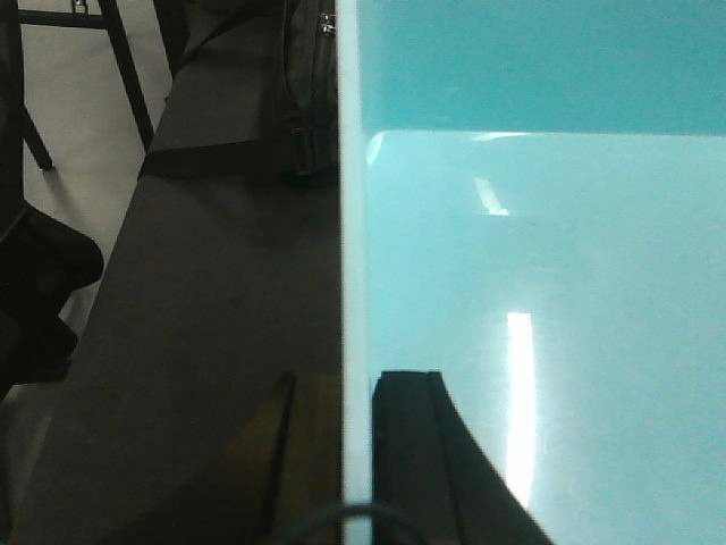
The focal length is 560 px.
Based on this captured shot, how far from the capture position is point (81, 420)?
1.557ft

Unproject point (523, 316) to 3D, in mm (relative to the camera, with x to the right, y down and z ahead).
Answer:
(59, 23, 190)

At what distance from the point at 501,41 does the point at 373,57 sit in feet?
0.149

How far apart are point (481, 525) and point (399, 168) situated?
160 millimetres

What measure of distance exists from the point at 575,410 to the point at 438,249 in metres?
0.068

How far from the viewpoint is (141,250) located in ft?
2.043

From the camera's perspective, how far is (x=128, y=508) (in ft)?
1.388

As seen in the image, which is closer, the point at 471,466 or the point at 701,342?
the point at 471,466

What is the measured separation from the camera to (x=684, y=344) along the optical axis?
7.41 inches

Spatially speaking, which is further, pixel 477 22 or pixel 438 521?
pixel 477 22

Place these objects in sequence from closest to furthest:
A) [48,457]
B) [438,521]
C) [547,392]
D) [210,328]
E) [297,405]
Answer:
1. [438,521]
2. [297,405]
3. [547,392]
4. [48,457]
5. [210,328]

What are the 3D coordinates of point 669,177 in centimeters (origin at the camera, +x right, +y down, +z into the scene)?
(12.0, -2.6, 21.2)

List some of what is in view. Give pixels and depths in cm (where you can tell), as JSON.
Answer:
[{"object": "blue bin", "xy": [545, 285], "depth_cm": 19.5}, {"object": "bag", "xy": [301, 114]}]

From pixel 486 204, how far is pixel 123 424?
0.391 metres

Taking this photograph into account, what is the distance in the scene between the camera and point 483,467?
0.076 meters

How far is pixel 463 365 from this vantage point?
0.180 m

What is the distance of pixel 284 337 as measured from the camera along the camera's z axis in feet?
1.716

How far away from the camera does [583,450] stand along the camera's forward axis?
168mm
